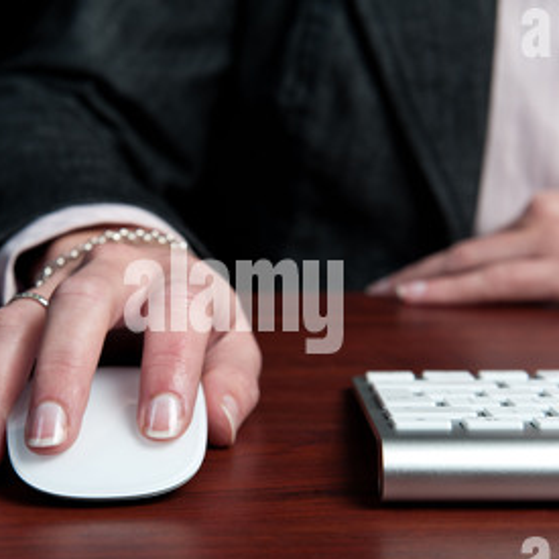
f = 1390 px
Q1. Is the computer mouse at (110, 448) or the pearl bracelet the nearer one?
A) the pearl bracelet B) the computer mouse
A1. B) the computer mouse

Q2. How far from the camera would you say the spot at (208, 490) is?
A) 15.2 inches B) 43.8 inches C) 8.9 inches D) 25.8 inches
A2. A) 15.2 inches

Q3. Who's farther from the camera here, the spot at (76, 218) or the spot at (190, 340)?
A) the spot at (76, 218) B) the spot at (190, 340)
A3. A) the spot at (76, 218)

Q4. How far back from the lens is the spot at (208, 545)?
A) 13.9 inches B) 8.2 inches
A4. A) 13.9 inches

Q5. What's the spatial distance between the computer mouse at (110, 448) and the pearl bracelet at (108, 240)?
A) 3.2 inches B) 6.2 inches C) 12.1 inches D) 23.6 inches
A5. B) 6.2 inches

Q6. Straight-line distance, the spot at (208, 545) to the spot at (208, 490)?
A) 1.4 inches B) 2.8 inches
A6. A) 1.4 inches

